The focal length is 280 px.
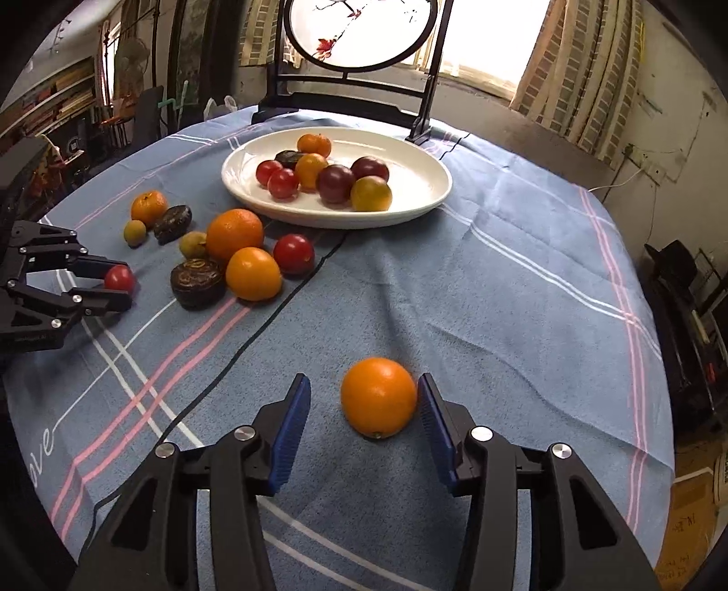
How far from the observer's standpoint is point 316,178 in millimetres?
251

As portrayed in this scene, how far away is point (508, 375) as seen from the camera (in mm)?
165

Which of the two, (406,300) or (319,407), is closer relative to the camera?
(319,407)

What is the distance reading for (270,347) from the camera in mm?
158

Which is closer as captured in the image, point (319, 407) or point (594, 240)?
point (319, 407)

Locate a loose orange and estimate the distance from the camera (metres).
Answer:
(379,397), 0.119 metres

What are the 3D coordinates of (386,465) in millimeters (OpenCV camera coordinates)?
(10, 77, 123)

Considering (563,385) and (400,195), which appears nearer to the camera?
(563,385)

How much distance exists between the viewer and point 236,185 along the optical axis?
9.43 inches

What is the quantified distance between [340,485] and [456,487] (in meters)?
0.07

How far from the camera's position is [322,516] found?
0.336 ft

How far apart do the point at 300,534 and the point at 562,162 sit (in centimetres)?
125.7

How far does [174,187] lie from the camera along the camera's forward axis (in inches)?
10.39

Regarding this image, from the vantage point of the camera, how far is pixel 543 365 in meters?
0.17

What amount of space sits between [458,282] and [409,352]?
0.09m

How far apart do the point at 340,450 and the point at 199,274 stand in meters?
0.14

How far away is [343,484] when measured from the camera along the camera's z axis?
115mm

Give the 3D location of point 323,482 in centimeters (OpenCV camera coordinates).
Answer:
(-2.0, 8.2, 11.4)
